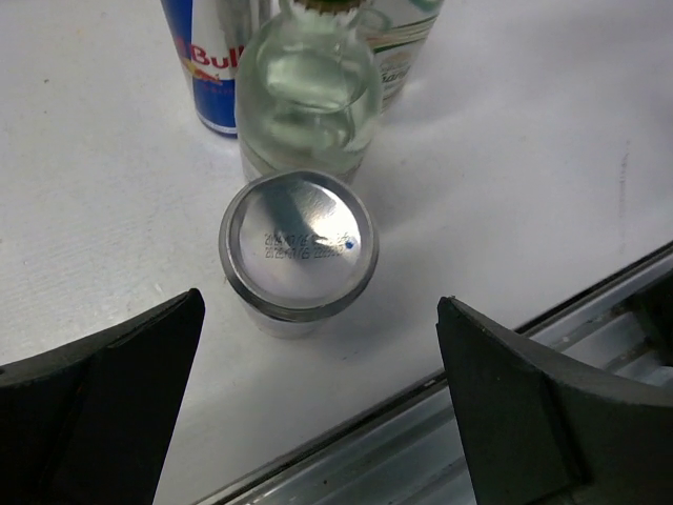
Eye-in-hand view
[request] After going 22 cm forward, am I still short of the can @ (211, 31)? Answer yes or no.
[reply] No.
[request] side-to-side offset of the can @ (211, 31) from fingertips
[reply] 2.0 in to the left.
